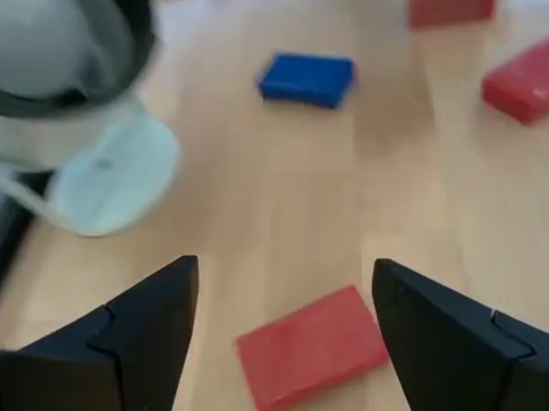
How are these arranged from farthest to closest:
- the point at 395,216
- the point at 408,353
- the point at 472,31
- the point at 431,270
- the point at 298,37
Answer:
the point at 298,37
the point at 472,31
the point at 395,216
the point at 431,270
the point at 408,353

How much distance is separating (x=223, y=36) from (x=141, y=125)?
0.413 feet

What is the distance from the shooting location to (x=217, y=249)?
23.6 centimetres

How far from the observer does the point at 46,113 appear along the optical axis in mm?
153

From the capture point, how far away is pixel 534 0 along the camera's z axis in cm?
28.2

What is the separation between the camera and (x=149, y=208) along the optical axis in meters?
0.266

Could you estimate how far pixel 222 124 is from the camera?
11.73 inches

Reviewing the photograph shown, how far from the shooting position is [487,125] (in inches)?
9.28

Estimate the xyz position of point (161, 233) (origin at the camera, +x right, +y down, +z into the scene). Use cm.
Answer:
(-7.3, 1.8, 25.4)

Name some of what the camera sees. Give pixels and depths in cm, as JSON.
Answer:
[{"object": "red block", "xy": [312, 348], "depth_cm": 17.5}, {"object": "blue block", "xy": [309, 78], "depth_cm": 27.6}]

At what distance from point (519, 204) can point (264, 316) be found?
0.452 feet

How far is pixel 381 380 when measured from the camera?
0.576ft

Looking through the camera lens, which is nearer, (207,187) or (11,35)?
(11,35)

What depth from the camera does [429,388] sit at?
80 mm

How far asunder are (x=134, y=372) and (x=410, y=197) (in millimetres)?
189

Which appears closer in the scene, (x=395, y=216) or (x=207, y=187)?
(x=395, y=216)

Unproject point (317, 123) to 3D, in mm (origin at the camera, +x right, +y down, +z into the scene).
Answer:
(29, -55, 272)

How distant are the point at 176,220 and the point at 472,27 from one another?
242 millimetres
